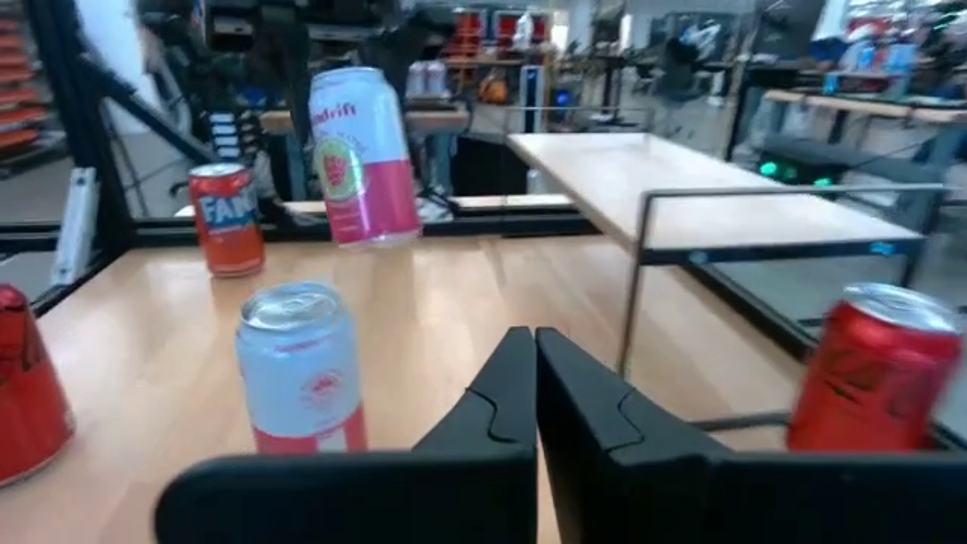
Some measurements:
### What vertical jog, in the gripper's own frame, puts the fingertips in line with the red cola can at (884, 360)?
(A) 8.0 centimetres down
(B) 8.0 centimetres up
A

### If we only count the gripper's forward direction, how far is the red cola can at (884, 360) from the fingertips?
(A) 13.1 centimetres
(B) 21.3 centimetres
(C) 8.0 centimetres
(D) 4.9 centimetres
A

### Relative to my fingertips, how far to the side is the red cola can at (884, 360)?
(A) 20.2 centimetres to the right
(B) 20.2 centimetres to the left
A

